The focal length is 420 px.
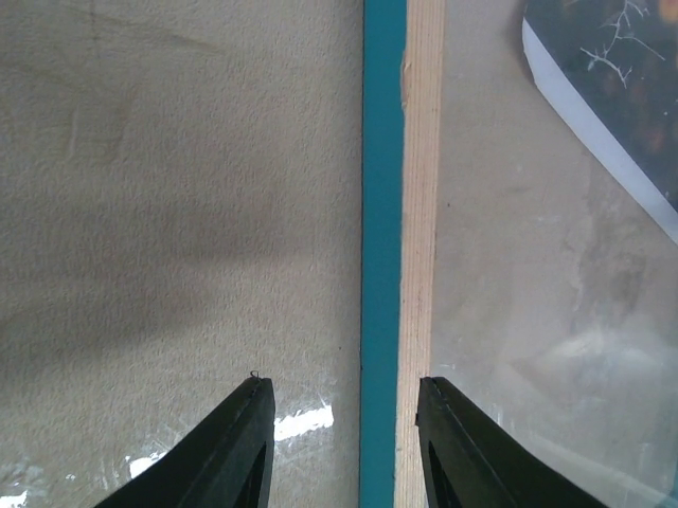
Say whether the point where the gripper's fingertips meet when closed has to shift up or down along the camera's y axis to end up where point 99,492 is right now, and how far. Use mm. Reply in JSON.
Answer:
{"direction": "down", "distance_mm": 27}

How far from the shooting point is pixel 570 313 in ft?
0.70

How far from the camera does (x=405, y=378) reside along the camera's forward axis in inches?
5.44

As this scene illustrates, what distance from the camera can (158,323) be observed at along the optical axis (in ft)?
0.35

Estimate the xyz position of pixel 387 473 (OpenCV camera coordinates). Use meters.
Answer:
(0.016, 0.077, 0.144)

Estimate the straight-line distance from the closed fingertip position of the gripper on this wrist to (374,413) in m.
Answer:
0.05

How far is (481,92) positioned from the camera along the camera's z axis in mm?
154

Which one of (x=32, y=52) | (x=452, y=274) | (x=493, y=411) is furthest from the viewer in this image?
(x=493, y=411)

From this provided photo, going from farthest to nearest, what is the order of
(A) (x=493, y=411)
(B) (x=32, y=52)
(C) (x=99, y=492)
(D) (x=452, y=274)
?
(A) (x=493, y=411) > (D) (x=452, y=274) > (C) (x=99, y=492) > (B) (x=32, y=52)

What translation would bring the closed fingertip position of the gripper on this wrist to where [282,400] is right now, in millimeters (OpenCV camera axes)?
(-20, 12, 34)

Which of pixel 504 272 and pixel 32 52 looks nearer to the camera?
pixel 32 52

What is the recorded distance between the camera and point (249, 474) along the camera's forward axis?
3.22 inches

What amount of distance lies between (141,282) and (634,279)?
26.6cm

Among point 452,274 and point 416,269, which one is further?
point 452,274

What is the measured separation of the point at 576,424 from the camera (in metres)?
0.23

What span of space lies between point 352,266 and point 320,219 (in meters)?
0.02

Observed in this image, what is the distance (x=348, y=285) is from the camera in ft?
0.45

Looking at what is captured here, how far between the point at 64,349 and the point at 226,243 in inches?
1.78

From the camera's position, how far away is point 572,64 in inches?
7.13

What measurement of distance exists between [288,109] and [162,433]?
0.10 meters

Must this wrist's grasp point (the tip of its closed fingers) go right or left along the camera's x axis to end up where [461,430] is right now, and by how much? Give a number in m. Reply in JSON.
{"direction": "right", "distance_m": 0.019}

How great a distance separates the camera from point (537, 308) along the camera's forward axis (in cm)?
19.6

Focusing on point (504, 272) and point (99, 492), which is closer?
point (99, 492)

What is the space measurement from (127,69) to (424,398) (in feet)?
0.33

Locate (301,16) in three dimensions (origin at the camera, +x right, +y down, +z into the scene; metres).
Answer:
(-0.011, -0.066, 0.113)

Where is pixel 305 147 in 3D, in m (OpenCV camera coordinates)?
(-0.010, -0.031, 0.120)

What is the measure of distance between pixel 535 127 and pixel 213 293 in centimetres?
14.7
